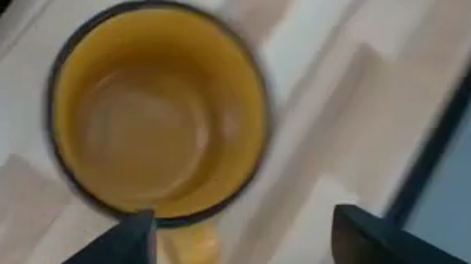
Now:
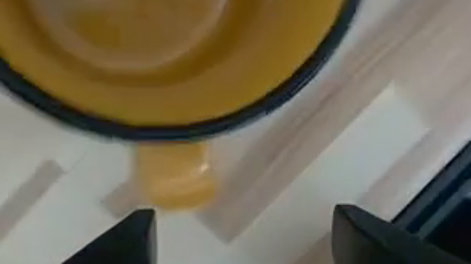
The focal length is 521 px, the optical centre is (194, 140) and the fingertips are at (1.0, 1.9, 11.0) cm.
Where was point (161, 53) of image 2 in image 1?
[170, 183]
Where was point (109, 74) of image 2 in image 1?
[140, 200]
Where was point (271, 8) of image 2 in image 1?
[229, 148]
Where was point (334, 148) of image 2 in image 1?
[299, 222]
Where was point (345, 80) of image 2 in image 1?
[294, 179]
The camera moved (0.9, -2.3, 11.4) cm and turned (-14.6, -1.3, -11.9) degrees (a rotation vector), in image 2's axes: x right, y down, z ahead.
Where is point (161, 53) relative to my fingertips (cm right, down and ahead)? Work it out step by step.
In image 1: (170, 183)
Lens distortion: small
Corrected for the turn = (170, 183) rotated by (14.6, 1.3, 11.9) degrees = (187, 45)
Disparity in x = 187 - 161 = 26 px
Pixels from centre = 187 - 194 = -7 px
Depth = (focal length · move right - pixels from centre · move ahead) / disparity = (521 · 0.9 - (-7) · 11.4) / 26 = (468.9 - (-79.8)) / 26 = 548.7 / 26 = 21.1 cm
Right of the camera = (x - centre x) · depth / focal length = (161 - 194) · 21.1 / 521 = -1.3 cm
Down from the camera = (y - centre y) · depth / focal length = (53 - 140) · 21.1 / 521 = -3.5 cm
Offset = (right, down, depth) - fingertips = (-1.3, -3.5, 21.1) - (1.0, 1.9, 11.0) = (-2.3, -5.4, 10.1) cm
If I closed now, would that point be between the fingertips? no
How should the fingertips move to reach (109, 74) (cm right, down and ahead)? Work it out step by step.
In image 1: (140, 200)
Lens distortion: small
Corrected for the turn = (140, 200) rotated by (14.6, 1.3, 11.9) degrees = (154, 56)
Disparity in x = 154 - 109 = 45 px
Pixels from centre = 154 - 194 = -40 px
Depth = (focal length · move right - pixels from centre · move ahead) / disparity = (521 · 0.9 - (-40) · 11.4) / 45 = (468.9 - (-456)) / 45 = 924.9 / 45 = 20.6 cm
Right of the camera = (x - centre x) · depth / focal length = (109 - 194) · 20.6 / 521 = -3.4 cm
Down from the camera = (y - centre y) · depth / focal length = (74 - 140) · 20.6 / 521 = -2.6 cm
Offset = (right, down, depth) - fingertips = (-3.4, -2.6, 20.6) - (1.0, 1.9, 11.0) = (-4.4, -4.5, 9.6) cm
If I closed now, would that point be between the fingertips? no
